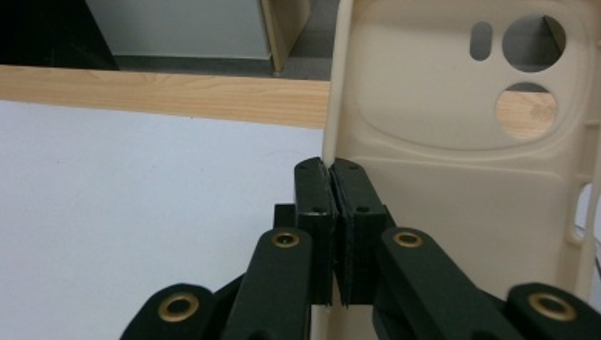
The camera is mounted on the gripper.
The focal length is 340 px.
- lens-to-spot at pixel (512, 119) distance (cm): 26.0
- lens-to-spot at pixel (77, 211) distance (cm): 23.5
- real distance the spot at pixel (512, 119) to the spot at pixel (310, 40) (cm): 151.9
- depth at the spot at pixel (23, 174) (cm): 27.0
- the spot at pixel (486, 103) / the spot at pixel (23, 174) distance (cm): 33.2
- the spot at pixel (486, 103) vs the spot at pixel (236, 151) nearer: spot at pixel (486, 103)
